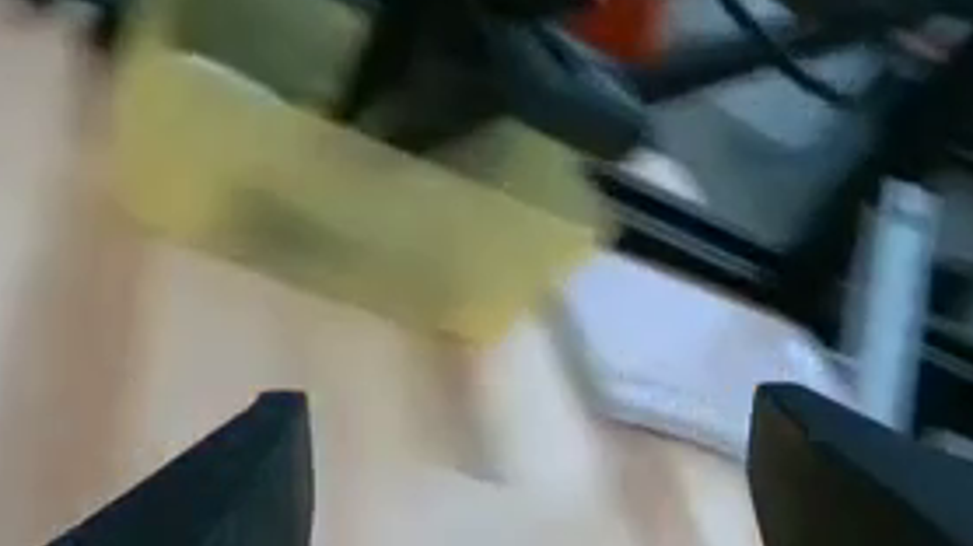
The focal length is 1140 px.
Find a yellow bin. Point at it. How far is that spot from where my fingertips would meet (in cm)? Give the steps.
Where the fingertips would meet: pixel (533, 440), depth ≈ 11.0 cm
Yellow bin: pixel (442, 243), depth ≈ 41.2 cm
Ahead = object depth - fingertip depth = 41.2 - 11.0 = 30.2 cm
Right of the fingertips ≈ -0.5 cm
Down from the fingertips ≈ -1.9 cm
Distance = √(ahead² + right² + down²) = √(30.2² + (-0.5)² + (-1.9)²) = 30.3 cm
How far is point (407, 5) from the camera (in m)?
0.398
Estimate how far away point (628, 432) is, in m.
0.458
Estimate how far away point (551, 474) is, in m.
0.405
